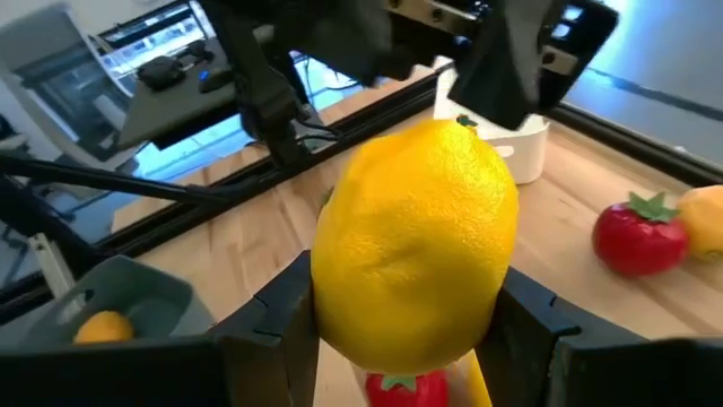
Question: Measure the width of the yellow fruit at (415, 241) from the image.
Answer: 4.3cm

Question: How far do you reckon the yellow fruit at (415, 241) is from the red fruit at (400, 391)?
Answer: 23.4cm

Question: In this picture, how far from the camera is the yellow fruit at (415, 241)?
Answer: 7.4cm

